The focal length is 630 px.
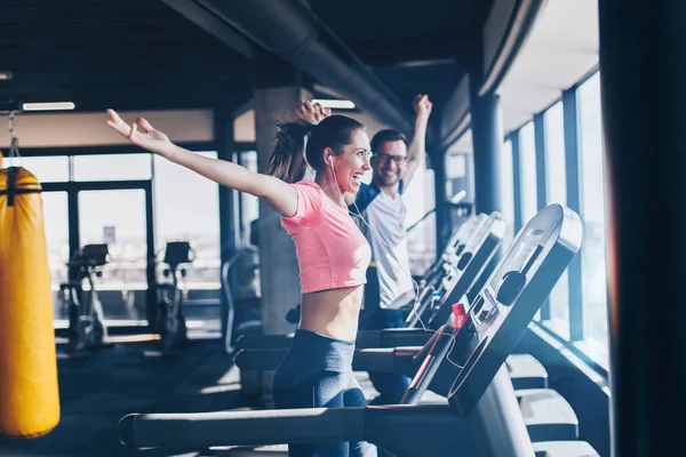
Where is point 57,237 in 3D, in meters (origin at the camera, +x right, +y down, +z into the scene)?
(-3.45, 0.10, 7.68)

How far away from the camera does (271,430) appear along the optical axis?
3.79 ft

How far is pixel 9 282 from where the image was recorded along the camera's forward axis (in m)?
3.47

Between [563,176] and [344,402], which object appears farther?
[563,176]

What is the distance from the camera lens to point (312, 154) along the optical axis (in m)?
1.51

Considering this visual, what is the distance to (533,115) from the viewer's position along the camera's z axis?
5.57 metres

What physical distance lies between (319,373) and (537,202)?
456 cm

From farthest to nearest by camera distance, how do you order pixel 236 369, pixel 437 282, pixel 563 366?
pixel 236 369, pixel 563 366, pixel 437 282

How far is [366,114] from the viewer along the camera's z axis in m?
1.99

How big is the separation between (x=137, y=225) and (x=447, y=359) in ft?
18.1

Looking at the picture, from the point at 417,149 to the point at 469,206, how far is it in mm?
2558

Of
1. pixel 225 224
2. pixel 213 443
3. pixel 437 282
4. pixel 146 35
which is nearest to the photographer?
pixel 213 443

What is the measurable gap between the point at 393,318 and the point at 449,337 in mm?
699

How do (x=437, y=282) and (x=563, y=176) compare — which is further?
(x=563, y=176)

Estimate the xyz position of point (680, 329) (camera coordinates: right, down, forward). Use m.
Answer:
(0.66, 0.20, 1.24)

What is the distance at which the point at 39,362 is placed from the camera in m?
3.56

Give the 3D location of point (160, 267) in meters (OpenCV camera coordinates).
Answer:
(-2.33, 0.50, 8.12)

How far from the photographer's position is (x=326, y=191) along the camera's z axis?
4.92 ft

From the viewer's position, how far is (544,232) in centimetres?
119

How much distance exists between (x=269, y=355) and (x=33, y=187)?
7.73 ft

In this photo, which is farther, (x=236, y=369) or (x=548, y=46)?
(x=236, y=369)

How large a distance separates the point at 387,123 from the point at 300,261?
88cm

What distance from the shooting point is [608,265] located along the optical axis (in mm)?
1415
